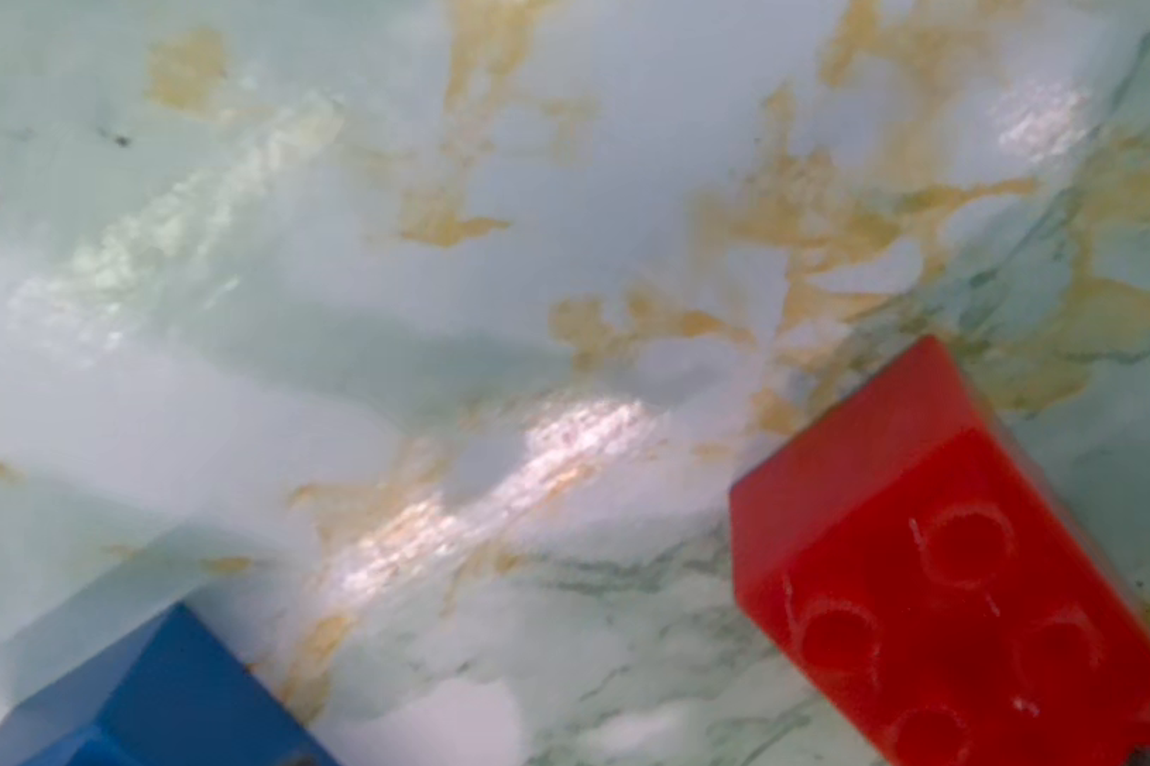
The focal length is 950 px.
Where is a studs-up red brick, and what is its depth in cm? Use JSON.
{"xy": [941, 603], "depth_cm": 9.6}
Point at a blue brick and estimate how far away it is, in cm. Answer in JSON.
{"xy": [147, 735], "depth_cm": 10.8}
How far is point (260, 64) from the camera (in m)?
0.10
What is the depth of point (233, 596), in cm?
12.2
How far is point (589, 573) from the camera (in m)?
0.12
